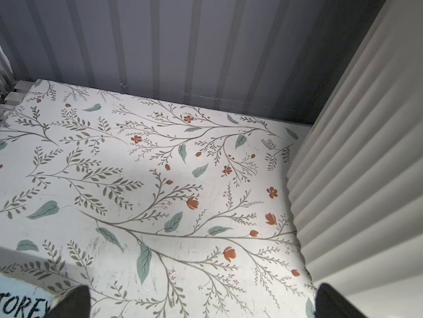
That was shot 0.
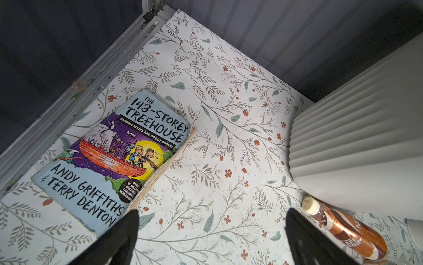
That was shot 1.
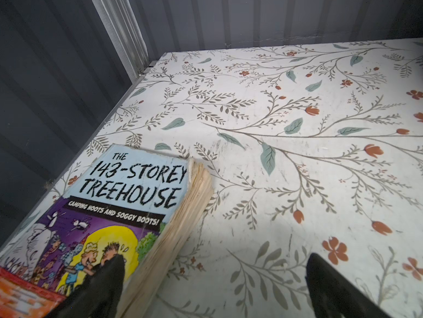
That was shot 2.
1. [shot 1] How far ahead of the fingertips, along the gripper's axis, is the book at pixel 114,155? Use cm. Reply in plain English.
Roughly 12.9 cm.
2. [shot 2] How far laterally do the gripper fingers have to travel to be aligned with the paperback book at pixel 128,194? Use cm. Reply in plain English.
7.2 cm left to line up with the paperback book at pixel 128,194.
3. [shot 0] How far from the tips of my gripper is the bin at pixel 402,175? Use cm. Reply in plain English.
The gap is 14.5 cm.
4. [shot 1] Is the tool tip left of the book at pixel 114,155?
nope
